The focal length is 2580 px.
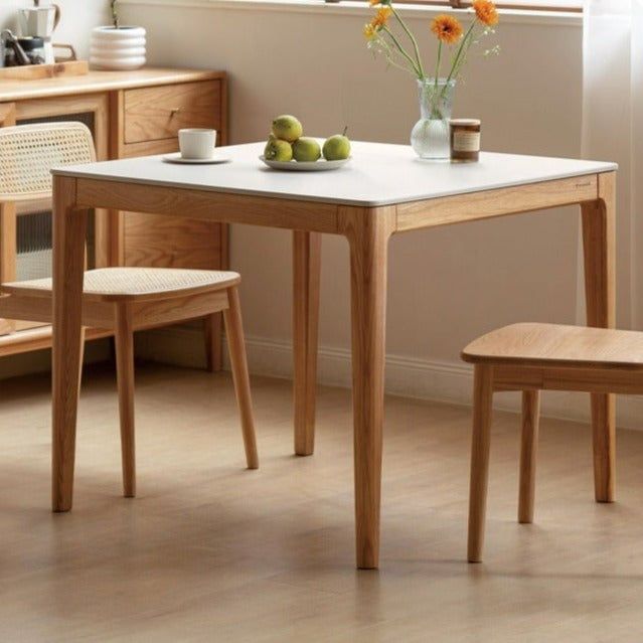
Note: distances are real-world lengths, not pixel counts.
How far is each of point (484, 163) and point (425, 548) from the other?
82 centimetres

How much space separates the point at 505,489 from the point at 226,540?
0.80 m

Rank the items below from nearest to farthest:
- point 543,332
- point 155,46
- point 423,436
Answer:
point 543,332 < point 423,436 < point 155,46

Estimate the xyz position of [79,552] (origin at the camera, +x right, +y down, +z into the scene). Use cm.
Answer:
(-44, 42, 472)

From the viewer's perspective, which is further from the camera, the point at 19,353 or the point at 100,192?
the point at 19,353

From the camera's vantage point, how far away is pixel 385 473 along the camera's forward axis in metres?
5.63

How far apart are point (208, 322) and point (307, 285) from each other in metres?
1.63

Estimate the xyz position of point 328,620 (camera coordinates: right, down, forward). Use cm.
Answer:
(1, 48, 416)

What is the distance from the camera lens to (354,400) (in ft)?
14.8

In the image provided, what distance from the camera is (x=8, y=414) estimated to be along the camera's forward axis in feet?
21.2

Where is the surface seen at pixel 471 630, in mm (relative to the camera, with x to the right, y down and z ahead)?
(239, 492, 4109)

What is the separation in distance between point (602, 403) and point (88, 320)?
42.0 inches

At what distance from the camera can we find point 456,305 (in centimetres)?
669

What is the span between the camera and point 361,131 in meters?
6.80

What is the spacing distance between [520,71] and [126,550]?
214cm

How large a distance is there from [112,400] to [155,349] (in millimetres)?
837

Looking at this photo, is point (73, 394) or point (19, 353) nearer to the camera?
point (73, 394)

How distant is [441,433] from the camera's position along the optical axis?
6.21 m

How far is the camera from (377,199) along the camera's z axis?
4.40 m

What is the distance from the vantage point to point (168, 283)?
5370 mm

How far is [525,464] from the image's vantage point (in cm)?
499

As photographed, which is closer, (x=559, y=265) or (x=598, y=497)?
(x=598, y=497)

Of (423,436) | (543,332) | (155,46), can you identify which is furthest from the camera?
(155,46)
